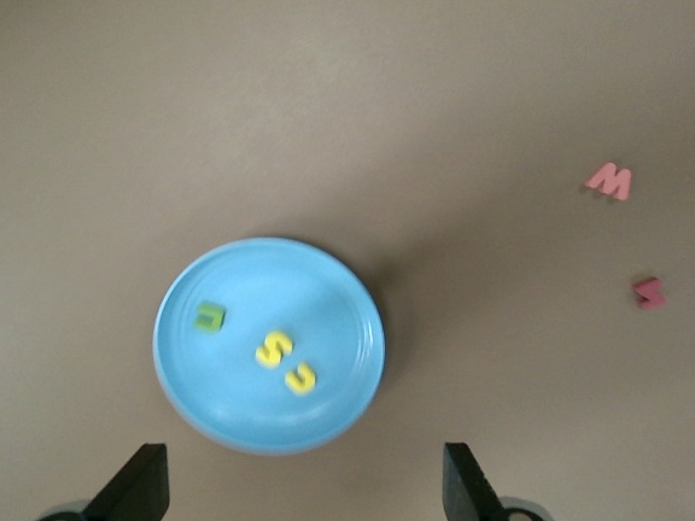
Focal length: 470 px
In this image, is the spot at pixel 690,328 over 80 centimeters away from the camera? No.
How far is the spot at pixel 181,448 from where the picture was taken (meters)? Approximately 0.442 meters.
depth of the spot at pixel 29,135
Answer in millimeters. Approximately 374 millimeters.
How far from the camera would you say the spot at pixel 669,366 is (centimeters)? Approximately 43.8 centimeters.
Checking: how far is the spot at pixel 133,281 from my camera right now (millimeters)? Approximately 404 millimeters.
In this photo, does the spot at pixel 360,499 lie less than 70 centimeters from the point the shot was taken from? Yes.
